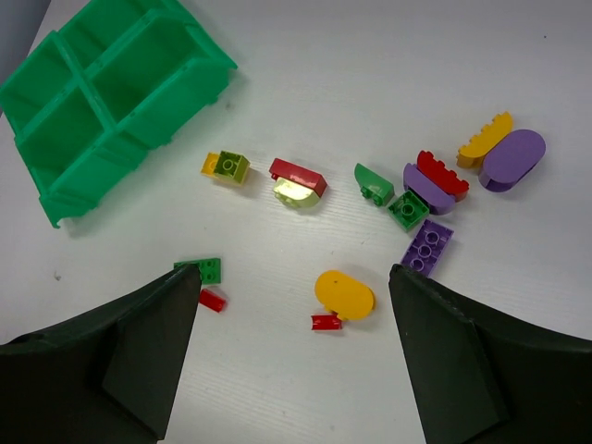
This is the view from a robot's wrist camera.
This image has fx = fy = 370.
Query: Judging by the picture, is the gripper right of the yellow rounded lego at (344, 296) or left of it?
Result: left
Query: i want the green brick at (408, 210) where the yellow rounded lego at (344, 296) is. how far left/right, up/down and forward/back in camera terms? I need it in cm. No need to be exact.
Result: 7cm to the left; 9cm down; 2cm back
